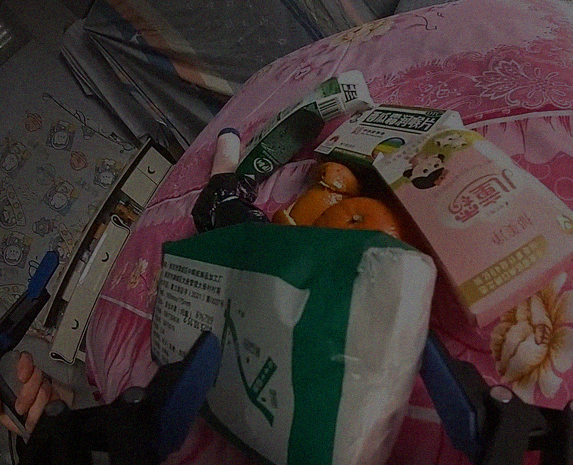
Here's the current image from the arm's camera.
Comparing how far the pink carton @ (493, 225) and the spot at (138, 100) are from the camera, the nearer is the pink carton @ (493, 225).
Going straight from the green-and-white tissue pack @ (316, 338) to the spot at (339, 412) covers 22 mm.
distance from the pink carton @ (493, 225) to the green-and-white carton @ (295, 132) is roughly 200 mm
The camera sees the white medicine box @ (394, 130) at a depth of 185 mm.
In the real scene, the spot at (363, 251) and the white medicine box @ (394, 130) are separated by 137 mm, point to point.
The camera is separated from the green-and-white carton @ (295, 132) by 263 mm.
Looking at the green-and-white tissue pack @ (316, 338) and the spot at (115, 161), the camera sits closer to the green-and-white tissue pack @ (316, 338).
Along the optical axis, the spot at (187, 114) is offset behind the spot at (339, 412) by 1947 mm.
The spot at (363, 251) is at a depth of 82 mm.
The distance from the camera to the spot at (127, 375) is 250 mm.
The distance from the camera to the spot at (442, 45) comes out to 260 mm.
